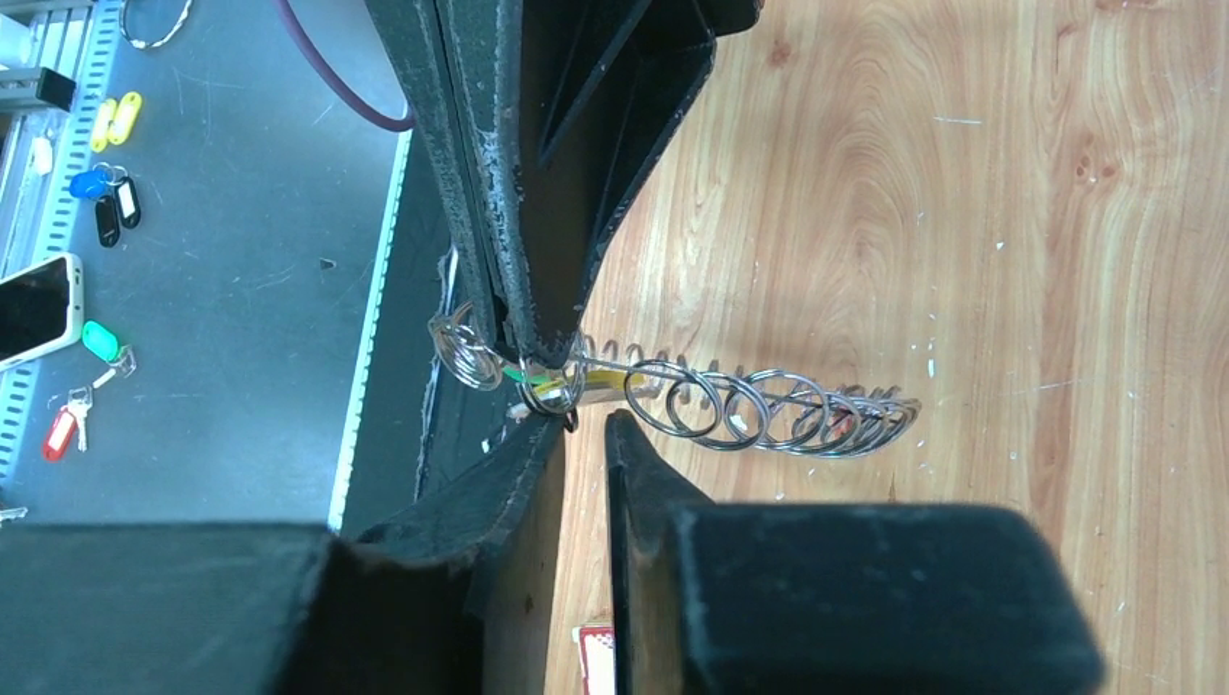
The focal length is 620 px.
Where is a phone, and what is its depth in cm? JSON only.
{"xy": [39, 293], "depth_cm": 53.0}
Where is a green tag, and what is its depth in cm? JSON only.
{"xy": [100, 340], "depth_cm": 50.6}
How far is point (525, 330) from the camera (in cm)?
11.2
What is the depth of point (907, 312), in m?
0.320
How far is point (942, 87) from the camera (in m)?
0.330
